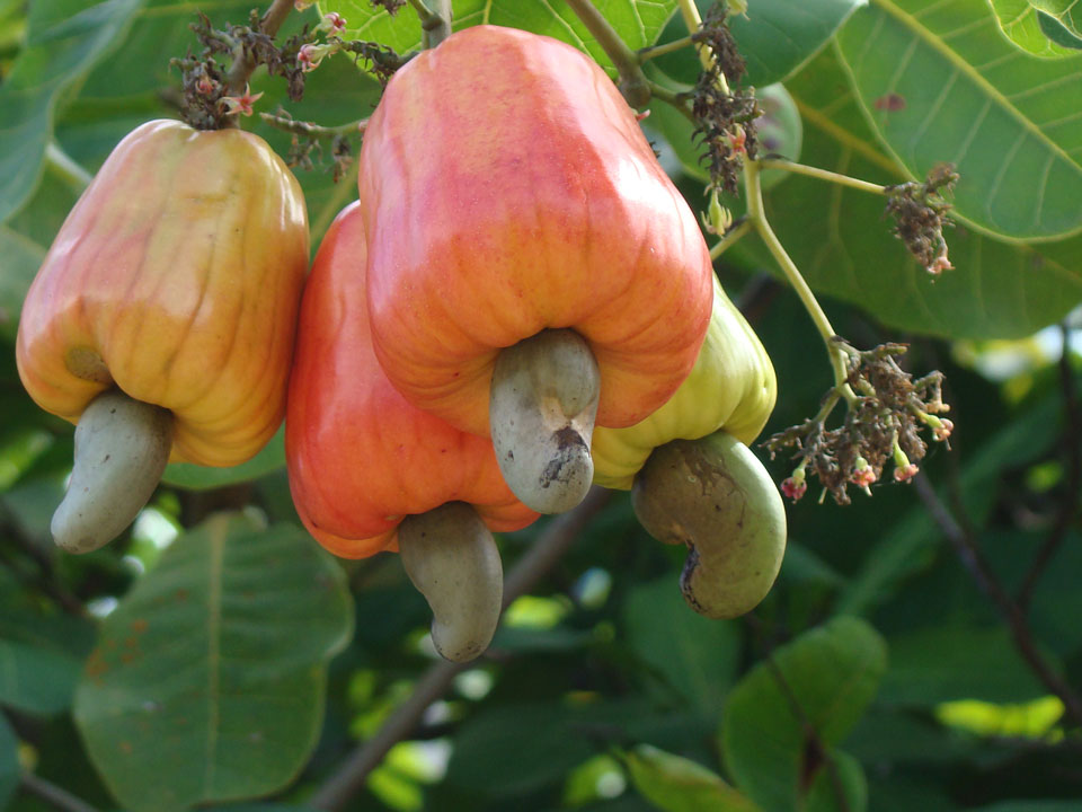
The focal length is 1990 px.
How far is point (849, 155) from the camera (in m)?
0.540
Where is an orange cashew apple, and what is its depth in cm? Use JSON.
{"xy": [529, 256], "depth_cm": 32.4}
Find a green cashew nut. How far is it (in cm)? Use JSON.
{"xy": [715, 520], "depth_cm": 36.5}
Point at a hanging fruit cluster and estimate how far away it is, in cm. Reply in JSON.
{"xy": [416, 333], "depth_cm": 33.4}
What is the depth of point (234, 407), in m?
0.373
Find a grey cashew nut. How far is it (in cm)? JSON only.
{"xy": [546, 417], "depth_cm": 32.5}
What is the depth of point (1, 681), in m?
0.640
